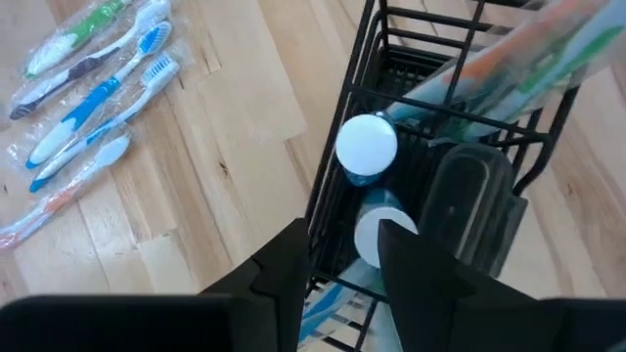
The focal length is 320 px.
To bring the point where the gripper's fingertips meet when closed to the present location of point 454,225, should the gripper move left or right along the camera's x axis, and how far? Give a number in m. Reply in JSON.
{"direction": "right", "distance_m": 0.040}

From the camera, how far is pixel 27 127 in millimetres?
291

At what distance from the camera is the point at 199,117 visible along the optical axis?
248 millimetres

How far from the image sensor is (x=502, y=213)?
0.377 ft

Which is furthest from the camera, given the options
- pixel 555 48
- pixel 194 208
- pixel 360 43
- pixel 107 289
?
pixel 107 289

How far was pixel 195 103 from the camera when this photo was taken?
9.78 inches

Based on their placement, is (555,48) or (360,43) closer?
(555,48)

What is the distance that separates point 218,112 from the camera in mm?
244

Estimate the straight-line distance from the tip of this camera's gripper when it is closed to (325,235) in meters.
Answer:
0.101

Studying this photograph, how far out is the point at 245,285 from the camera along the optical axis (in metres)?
0.063

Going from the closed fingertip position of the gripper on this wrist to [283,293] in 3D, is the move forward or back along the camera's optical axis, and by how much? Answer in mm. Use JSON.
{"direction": "back", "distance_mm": 45}

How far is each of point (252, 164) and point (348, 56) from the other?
104 millimetres

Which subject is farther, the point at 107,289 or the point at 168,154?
the point at 107,289

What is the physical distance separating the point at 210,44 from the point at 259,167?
4.02 inches

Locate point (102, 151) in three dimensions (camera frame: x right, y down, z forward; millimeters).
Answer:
(-171, -21, 256)

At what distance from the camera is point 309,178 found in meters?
0.229

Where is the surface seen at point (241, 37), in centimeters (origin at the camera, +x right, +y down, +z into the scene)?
(-5.4, -10.4, 23.6)

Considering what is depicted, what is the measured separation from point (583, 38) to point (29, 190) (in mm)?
387

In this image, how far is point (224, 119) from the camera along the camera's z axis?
243 mm

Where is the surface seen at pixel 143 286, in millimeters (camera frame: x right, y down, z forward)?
(-145, 94, 270)

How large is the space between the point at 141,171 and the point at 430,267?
10.19 inches

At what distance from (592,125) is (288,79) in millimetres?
192

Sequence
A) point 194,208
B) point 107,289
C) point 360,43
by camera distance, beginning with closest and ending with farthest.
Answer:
point 360,43
point 194,208
point 107,289

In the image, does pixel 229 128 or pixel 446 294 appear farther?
pixel 229 128

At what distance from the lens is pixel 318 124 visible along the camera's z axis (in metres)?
0.226

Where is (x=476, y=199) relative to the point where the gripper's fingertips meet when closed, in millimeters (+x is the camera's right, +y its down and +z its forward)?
(47, -10, 3)

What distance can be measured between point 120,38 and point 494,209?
0.283 meters
